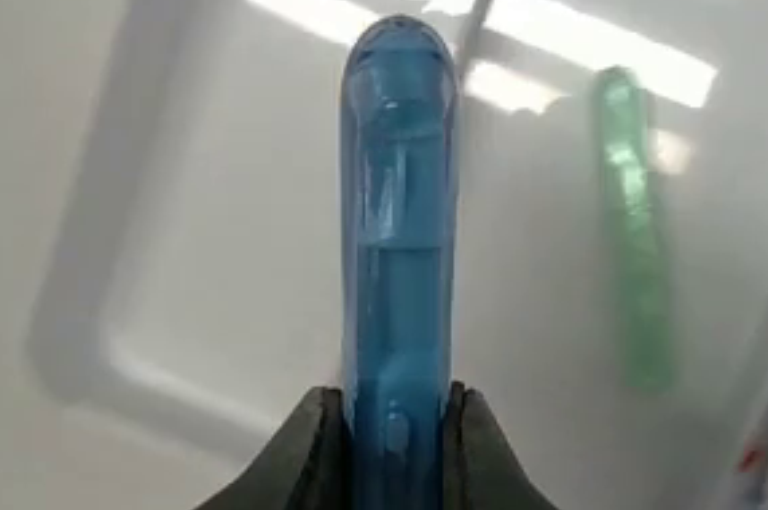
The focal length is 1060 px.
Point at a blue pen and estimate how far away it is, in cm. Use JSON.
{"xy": [398, 79], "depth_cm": 12.4}
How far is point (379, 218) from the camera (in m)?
0.128
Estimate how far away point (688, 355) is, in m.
0.289
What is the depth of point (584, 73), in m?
0.284
